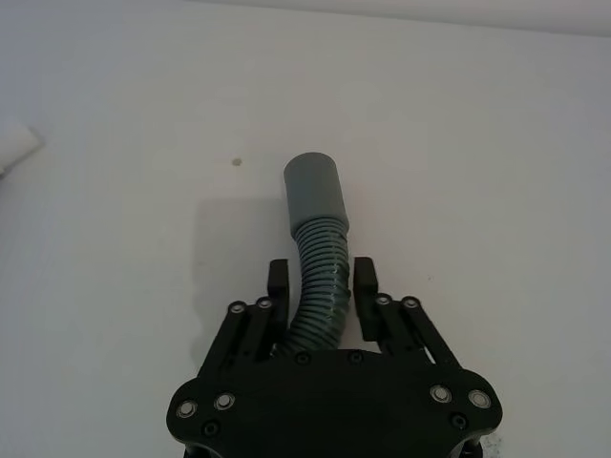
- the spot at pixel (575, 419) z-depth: 16.1 centimeters
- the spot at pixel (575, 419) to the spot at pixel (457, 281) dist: 7.4 centimeters
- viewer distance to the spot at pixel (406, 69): 27.3 centimeters
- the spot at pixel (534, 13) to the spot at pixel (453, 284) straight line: 25.0 centimeters
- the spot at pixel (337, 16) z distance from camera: 30.8 centimeters
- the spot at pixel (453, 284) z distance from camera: 18.9 centimeters
